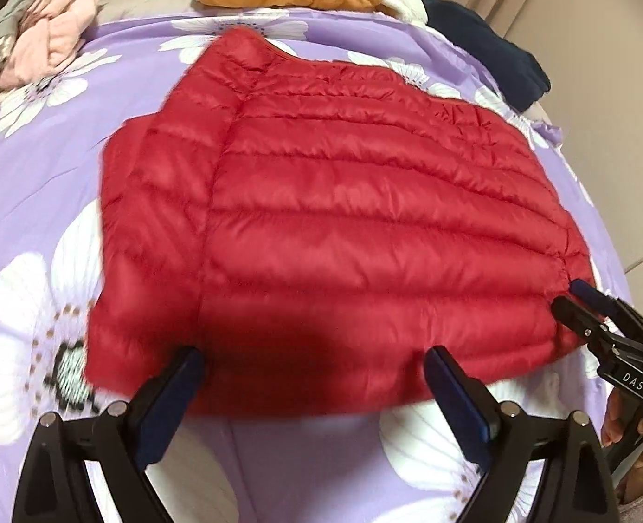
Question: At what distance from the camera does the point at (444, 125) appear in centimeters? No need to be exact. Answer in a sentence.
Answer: By my estimate, the point at (444, 125) is 19 cm from the camera.

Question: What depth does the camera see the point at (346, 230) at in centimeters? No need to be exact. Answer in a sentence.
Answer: By my estimate, the point at (346, 230) is 12 cm from the camera.

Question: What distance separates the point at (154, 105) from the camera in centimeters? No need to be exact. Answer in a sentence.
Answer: The point at (154, 105) is at a depth of 23 cm.

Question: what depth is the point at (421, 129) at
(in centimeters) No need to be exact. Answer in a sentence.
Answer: Along the camera's viewing axis, the point at (421, 129) is 17 cm out.

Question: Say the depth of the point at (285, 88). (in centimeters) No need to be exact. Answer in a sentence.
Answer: Looking through the camera, the point at (285, 88) is about 17 cm away.

